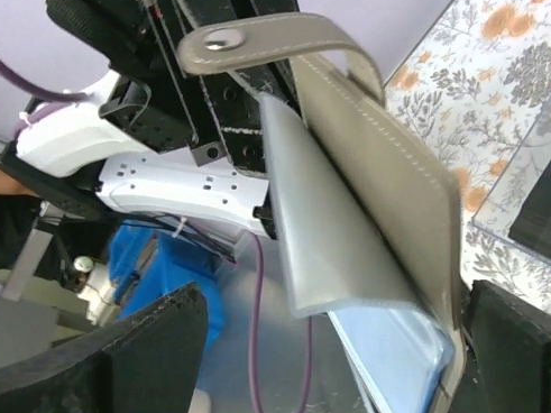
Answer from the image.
[request] Estimate, in the real 3D scene, the distance from the spot at column 314, row 321 to the spot at column 37, row 180. I need it in cm. Round it.
[reply] 35 cm.
[request] Where in the image can you see the wallet?
[reply] column 376, row 181
